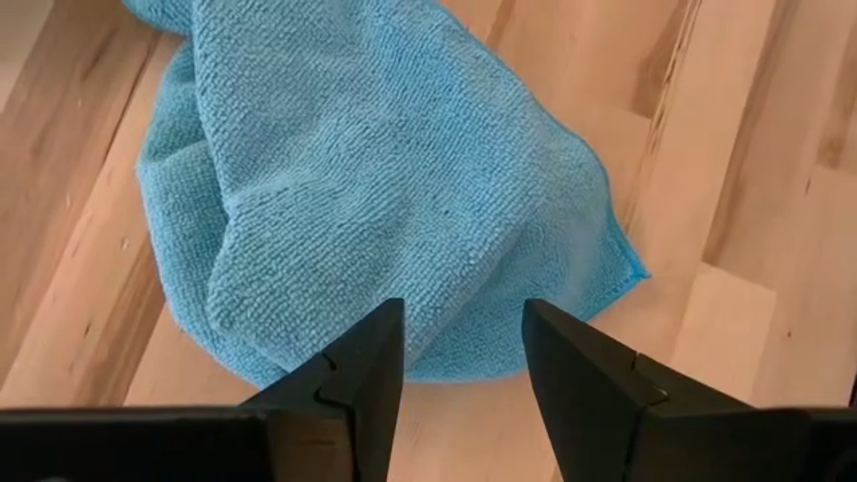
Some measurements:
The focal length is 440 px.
[request] What's the along-axis gap between the gripper tips and the light blue microfiber towel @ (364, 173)?
[reply] 6.5 cm in the pointing direction.
[request] What's the lateral misalignment of the light blue microfiber towel relative to the jaws?
[reply] It comes to 3.5 cm left.
[request] In the wrist camera image, does the gripper need to move up or down to point straight at the light blue microfiber towel?
[reply] I'd say up.
